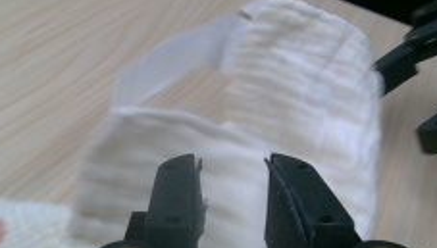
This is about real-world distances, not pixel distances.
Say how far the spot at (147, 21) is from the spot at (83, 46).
7.1 centimetres.
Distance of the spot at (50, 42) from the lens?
33.0 centimetres.
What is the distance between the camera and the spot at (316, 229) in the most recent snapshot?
7.3 centimetres.
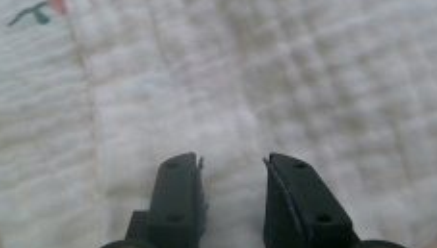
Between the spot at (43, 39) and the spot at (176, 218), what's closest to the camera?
The spot at (176, 218).
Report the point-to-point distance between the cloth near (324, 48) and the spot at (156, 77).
5.0 centimetres.
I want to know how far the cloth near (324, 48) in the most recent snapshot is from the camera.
12.7 centimetres.
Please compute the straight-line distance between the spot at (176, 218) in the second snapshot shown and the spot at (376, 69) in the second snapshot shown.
8.0 centimetres.
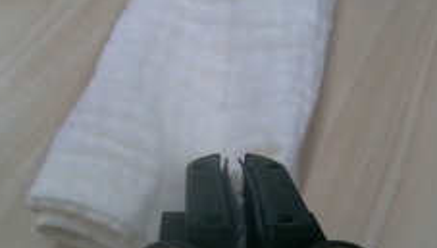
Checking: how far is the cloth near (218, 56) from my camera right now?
14.7 centimetres.
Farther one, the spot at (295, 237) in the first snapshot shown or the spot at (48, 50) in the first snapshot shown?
The spot at (48, 50) in the first snapshot shown.
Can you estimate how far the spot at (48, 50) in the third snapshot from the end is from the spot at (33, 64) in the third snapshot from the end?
2.1 centimetres.
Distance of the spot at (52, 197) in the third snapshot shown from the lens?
9.5 centimetres.
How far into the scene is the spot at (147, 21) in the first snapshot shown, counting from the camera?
38.2 centimetres.
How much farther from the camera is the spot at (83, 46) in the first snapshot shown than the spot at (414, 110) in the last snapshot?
18.1 centimetres.
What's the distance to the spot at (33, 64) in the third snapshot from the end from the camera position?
30.7 centimetres.
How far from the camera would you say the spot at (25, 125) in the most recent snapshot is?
13.6 centimetres.
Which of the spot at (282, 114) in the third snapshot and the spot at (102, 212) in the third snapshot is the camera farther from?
The spot at (282, 114) in the third snapshot.
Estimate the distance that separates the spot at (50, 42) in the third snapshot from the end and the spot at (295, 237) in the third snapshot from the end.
30.4 centimetres.
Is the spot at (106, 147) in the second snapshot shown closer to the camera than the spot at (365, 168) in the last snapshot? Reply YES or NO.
YES.
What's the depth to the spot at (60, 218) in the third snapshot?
10.9 centimetres.
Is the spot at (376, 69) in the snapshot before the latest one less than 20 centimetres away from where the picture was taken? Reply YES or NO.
YES.
